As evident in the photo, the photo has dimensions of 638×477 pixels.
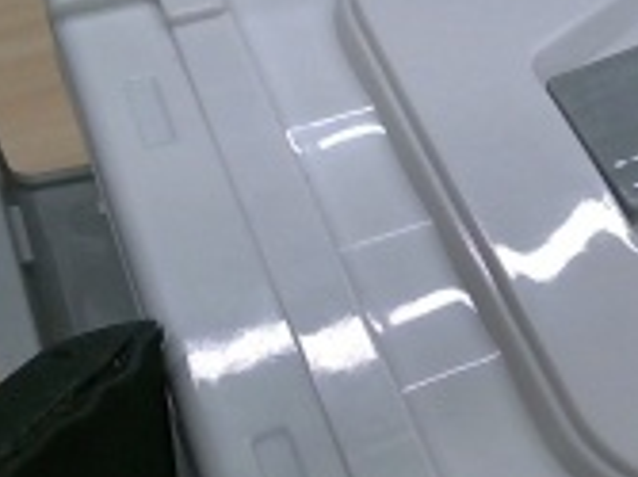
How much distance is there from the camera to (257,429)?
0.092 meters

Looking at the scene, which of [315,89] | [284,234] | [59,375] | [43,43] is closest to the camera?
[59,375]

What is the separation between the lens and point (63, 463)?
76mm

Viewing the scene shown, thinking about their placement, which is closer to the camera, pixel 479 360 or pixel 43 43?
pixel 479 360

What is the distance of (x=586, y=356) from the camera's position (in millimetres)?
101

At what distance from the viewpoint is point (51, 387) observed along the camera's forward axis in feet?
0.270

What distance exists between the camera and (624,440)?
0.306 ft

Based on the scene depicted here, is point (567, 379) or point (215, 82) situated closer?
point (567, 379)

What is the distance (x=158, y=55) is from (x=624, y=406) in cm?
8.1

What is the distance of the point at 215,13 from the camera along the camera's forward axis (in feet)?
0.444

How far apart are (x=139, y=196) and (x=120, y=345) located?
2.4cm

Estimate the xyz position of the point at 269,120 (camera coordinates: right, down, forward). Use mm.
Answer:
(-6, -16, 121)

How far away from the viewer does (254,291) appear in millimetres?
101

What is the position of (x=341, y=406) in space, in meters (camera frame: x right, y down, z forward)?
(0.003, 0.019, 0.094)

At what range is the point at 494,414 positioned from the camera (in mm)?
99

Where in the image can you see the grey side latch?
(24,246)
